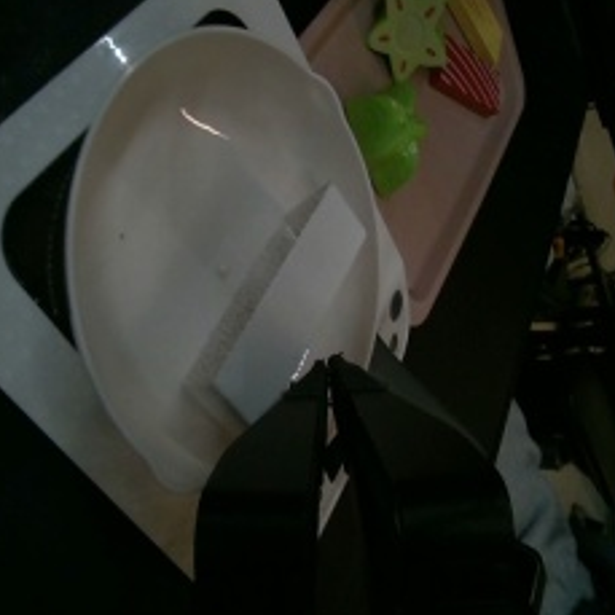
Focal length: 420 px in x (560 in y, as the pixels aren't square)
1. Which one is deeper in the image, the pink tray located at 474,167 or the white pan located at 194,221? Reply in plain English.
Of the pair the white pan located at 194,221 and the pink tray located at 474,167, the one farther out is the pink tray.
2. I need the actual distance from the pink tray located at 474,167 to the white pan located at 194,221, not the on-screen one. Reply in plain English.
The distance of the pink tray located at 474,167 from the white pan located at 194,221 is about 24.5 cm.
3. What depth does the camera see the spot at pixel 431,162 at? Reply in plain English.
The spot at pixel 431,162 is at a depth of 28.8 cm.
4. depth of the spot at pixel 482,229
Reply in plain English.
The spot at pixel 482,229 lies at roughly 32.4 cm from the camera.
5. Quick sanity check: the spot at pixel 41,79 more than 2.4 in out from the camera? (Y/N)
Y
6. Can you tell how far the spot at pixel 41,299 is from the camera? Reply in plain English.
The distance between the lens and the spot at pixel 41,299 is 13.2 cm.
